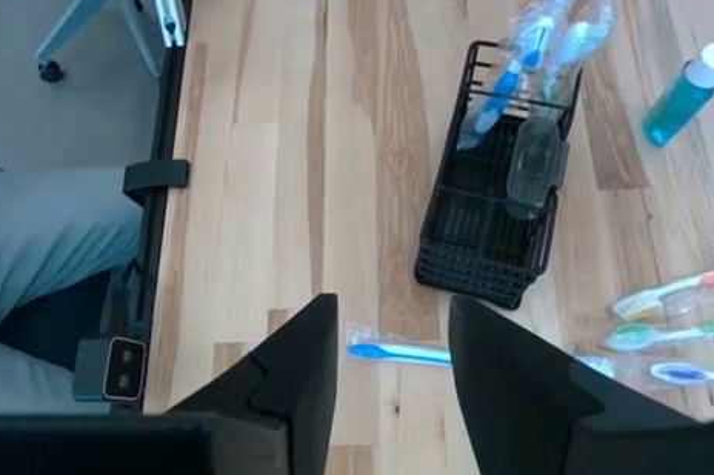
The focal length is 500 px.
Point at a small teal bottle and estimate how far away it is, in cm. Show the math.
Location: (690, 91)
Edge pixels: (676, 80), (703, 105)
Span in pixels = sqrt((703 - 676)^2 + (105 - 80)^2) = 37 px
Actual span ≈ 2.6 cm
Depth = focal length * actual span / span in pixels = 500 * 2.6 / 37 = 35.1 cm
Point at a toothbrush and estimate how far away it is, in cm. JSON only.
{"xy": [634, 335], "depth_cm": 35.2}
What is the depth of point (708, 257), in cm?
36.9
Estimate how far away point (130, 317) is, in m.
0.411
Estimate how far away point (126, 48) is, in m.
1.622
